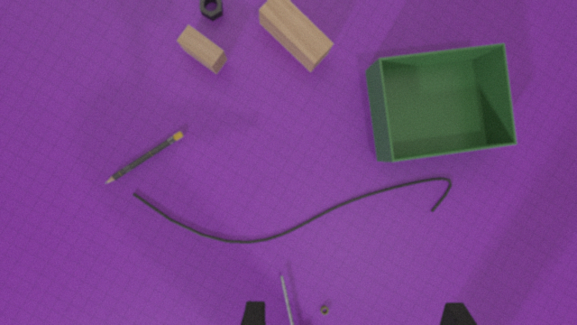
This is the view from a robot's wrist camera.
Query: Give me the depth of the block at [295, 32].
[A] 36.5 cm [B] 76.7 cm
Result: A
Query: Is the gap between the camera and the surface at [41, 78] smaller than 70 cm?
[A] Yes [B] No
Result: A
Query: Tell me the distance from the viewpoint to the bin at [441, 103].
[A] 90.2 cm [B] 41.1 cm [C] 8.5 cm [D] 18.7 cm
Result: B
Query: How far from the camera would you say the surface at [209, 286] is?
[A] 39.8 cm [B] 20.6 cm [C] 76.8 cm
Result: A
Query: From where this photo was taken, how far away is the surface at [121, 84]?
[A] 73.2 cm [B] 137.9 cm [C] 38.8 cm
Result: C
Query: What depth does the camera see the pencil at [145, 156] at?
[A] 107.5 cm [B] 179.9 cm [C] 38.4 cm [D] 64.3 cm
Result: C
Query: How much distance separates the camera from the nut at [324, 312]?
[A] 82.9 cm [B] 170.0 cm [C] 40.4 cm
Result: C
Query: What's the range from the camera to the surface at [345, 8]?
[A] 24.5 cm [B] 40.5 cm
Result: B
